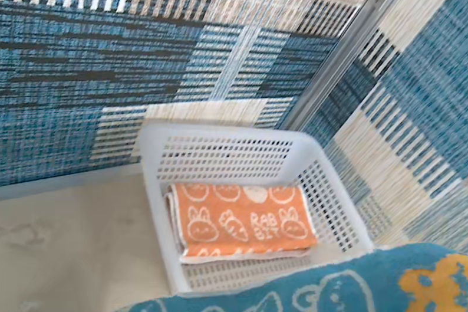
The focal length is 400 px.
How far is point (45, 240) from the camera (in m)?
0.508
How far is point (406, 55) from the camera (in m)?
0.676
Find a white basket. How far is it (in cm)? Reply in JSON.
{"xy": [184, 152], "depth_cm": 62.5}
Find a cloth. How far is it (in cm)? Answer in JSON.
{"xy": [228, 221], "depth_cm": 64.2}
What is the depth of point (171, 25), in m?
0.508
